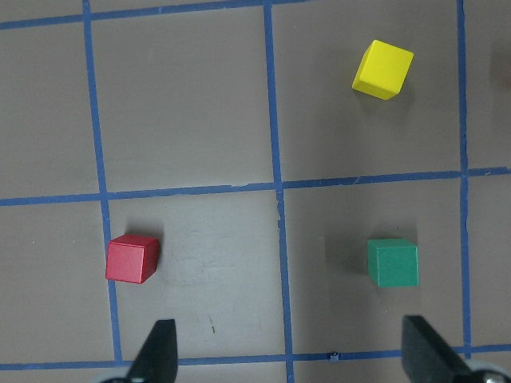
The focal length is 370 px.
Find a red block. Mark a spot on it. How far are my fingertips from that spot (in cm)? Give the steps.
Where the fingertips would meet: pixel (286, 325), depth ≈ 16.0 cm
Red block: pixel (132, 254), depth ≈ 46.1 cm
Ahead = object depth - fingertip depth = 46.1 - 16.0 = 30.1 cm
Right of the fingertips ≈ -16.8 cm
Down from the fingertips ≈ 2.0 cm
Distance = √(ahead² + right² + down²) = √(30.1² + (-16.8)² + 2.0²) = 34.5 cm
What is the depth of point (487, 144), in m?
0.478
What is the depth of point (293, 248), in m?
0.500
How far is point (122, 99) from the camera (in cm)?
49.6
